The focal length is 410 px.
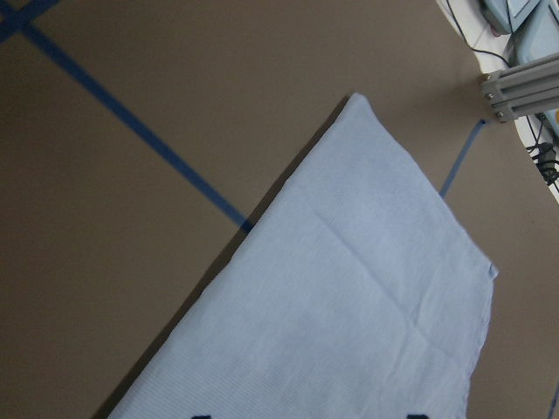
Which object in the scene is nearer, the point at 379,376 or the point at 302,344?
the point at 302,344

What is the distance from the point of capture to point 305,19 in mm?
399

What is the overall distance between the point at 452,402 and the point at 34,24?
548mm

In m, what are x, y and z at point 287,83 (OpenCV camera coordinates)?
(0.007, -0.121, 0.382)

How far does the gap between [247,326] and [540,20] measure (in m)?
0.876

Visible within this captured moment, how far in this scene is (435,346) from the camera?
1.537 ft

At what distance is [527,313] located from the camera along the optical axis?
590mm

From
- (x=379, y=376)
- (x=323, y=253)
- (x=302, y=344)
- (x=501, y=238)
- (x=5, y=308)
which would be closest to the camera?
(x=5, y=308)

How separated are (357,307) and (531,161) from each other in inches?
16.32

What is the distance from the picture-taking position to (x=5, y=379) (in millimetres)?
250

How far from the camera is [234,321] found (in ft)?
1.060

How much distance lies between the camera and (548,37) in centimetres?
83.5

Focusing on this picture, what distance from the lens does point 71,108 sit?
0.280 metres

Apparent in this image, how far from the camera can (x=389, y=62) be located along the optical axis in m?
0.460

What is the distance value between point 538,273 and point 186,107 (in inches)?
22.68

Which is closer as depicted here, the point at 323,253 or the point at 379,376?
the point at 323,253

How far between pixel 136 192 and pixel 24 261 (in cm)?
8.4

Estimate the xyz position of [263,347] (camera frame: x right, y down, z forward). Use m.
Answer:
(-0.014, 0.112, 0.336)

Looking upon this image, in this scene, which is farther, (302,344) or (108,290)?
(302,344)

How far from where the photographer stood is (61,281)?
270 millimetres

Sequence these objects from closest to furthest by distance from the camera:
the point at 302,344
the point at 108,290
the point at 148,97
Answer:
the point at 108,290
the point at 148,97
the point at 302,344

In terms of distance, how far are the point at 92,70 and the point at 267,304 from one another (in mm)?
223

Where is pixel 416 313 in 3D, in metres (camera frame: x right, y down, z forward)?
(0.152, 0.114, 0.453)
